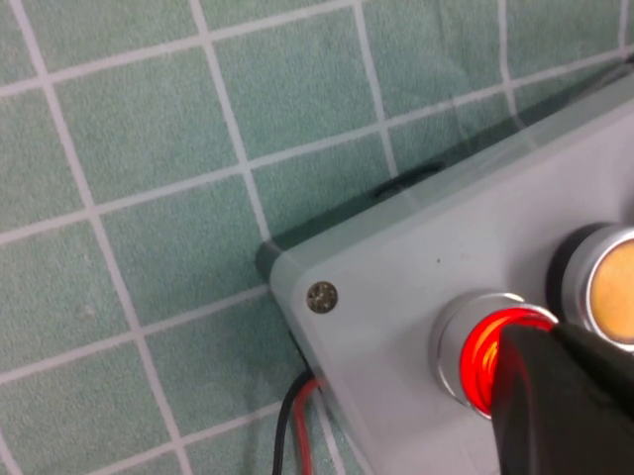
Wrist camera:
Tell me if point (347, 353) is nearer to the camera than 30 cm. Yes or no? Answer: yes
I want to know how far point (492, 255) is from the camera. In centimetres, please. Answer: approximately 13.1 cm
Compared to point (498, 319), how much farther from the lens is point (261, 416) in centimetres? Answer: approximately 7.2 cm
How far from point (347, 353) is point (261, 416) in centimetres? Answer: approximately 7.6 cm
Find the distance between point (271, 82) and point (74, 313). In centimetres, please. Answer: approximately 9.0 cm
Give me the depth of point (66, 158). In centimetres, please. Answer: approximately 17.3 cm
